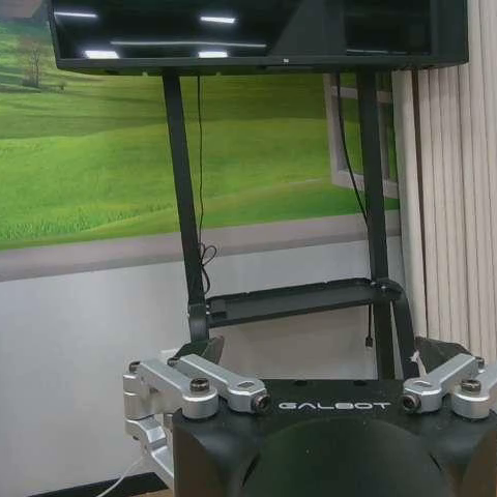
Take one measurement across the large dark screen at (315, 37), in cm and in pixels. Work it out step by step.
Physical size ≈ 96.2 cm
Endpoints: (52, 37), (467, 37)
Apparent size = 467 - 52 = 415 px
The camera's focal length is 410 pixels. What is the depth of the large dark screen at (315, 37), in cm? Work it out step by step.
Distance = focal length * physical size / apparent size = 410 * 96.2 / 415 = 95.0 cm
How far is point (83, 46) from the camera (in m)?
0.832
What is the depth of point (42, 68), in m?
1.059
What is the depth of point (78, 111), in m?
1.087
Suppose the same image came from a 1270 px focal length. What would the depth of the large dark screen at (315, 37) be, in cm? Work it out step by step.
Distance = focal length * physical size / apparent size = 1270 * 96.2 / 415 = 294.4 cm
